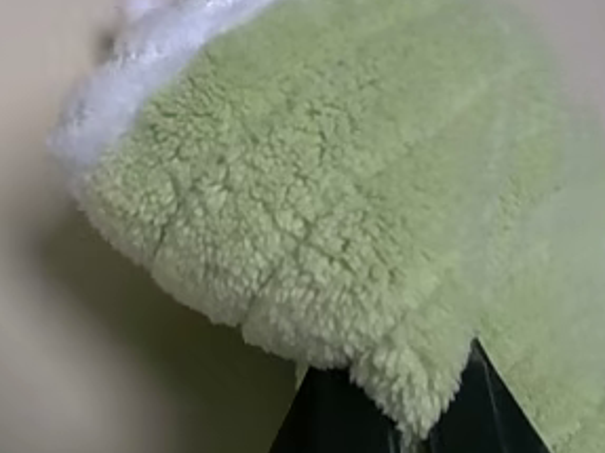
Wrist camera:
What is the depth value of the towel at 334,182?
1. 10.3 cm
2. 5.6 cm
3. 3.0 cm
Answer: 1.
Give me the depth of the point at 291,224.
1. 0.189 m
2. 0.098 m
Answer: 2.
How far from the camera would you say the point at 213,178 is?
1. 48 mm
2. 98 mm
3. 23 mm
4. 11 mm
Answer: 2.
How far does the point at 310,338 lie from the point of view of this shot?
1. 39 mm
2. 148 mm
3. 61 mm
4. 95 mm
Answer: 4.
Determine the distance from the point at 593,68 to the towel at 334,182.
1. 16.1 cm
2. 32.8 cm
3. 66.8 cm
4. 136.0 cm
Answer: 2.
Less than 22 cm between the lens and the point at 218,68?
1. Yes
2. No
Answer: 1.
